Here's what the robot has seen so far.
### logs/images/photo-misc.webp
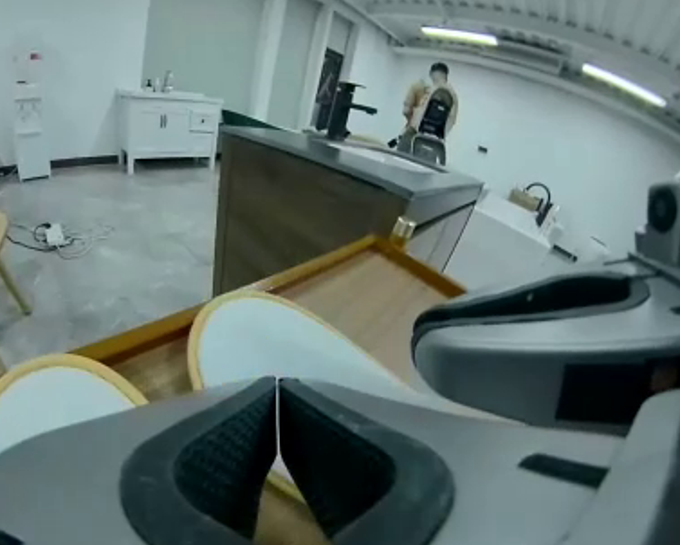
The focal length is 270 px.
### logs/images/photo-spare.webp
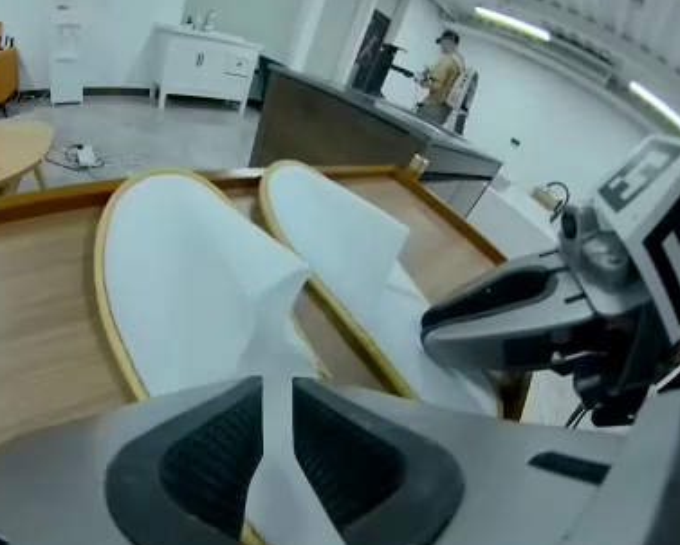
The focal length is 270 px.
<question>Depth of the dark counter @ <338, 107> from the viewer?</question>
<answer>51.1 cm.</answer>
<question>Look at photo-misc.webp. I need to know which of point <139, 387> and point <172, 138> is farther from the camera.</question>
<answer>Point <172, 138>.</answer>
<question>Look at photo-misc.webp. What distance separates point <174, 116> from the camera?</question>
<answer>203.2 cm.</answer>
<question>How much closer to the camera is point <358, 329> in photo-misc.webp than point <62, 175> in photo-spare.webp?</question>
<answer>65.4 cm.</answer>
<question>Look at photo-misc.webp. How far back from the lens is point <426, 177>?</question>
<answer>53.8 cm.</answer>
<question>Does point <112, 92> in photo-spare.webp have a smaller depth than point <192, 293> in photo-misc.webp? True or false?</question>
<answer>False.</answer>
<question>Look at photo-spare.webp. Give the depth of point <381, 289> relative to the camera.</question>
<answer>20.9 cm.</answer>
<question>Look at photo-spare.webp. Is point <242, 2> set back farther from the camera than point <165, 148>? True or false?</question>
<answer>True.</answer>
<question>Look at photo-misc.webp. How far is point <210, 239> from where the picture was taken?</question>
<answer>152.4 cm.</answer>
